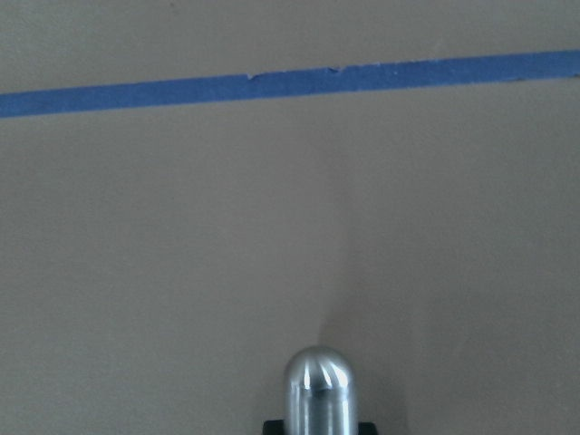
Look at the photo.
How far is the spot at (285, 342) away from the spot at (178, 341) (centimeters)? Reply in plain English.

From the spot at (285, 342) to the spot at (178, 341) it is 4.2 cm.

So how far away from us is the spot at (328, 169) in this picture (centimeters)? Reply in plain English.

The spot at (328, 169) appears at a camera distance of 15.8 cm.

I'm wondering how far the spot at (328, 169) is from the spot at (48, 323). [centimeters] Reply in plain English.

A straight line from the spot at (48, 323) to the spot at (328, 169) would be 12.8 cm long.

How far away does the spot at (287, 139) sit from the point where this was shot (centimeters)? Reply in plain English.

In camera coordinates, the spot at (287, 139) has a depth of 15.9 cm.

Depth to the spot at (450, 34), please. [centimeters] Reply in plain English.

The spot at (450, 34) is at a depth of 15.2 cm.

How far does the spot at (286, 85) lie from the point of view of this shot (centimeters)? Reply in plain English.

The spot at (286, 85) has a depth from the camera of 15.9 cm.

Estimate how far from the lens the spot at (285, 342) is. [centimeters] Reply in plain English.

The estimated depth of the spot at (285, 342) from the camera is 16.0 cm.

